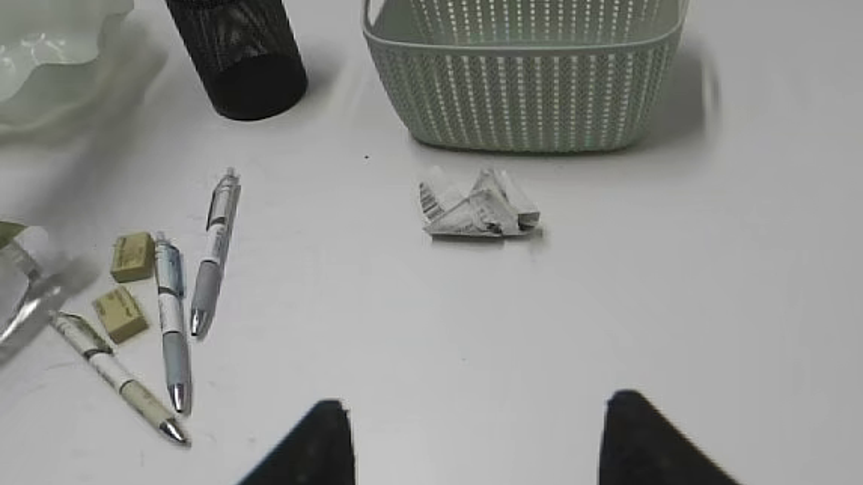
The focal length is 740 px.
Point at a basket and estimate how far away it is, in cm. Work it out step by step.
Position in the image: (500, 54)
Opposite edges: (372, 56), (672, 56)
Size in pixels = 672 - 372 = 300 px
True size ≈ 18.6 cm
Depth = focal length * true size / size in pixels = 740 * 18.6 / 300 = 45.9 cm
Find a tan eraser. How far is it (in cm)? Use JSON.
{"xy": [118, 311], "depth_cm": 44.5}
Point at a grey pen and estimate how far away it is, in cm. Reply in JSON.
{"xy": [226, 195], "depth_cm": 51.2}
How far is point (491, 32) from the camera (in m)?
0.586
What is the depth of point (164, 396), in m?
0.413
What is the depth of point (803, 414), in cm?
36.9
